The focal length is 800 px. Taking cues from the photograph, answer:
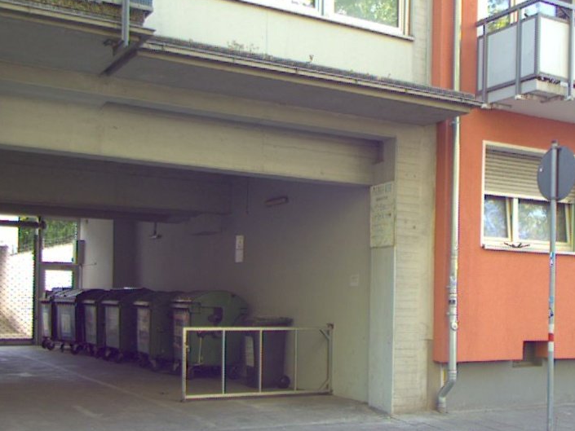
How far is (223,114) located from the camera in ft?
31.4

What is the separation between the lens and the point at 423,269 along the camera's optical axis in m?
10.3

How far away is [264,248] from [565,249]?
4791 millimetres

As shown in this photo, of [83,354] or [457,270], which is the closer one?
[457,270]

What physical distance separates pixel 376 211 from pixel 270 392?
2785 mm

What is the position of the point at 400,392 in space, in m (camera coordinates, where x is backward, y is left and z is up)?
(-9.93, -1.43, -2.14)

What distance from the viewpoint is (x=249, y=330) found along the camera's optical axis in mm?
12250

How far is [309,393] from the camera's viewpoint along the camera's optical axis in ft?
35.5

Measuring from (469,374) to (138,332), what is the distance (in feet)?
22.3

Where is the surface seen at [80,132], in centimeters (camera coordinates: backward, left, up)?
(-879, 221, 84)

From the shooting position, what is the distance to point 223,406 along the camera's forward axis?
956cm

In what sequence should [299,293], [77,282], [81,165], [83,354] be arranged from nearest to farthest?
[299,293] < [81,165] < [83,354] < [77,282]

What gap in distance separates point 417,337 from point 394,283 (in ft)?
2.46

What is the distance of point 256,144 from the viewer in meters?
9.85

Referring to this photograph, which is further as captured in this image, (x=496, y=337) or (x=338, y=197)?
(x=338, y=197)

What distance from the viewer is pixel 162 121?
927 cm

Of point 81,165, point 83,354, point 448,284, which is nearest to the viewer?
point 448,284

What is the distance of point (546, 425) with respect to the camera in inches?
351

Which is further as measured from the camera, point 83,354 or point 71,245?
point 71,245

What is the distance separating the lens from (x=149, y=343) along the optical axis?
14.4 metres

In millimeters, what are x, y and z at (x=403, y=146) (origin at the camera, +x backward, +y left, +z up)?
(-10223, -1462, 833)

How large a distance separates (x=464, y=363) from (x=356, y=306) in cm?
162

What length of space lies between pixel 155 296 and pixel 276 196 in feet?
10.3
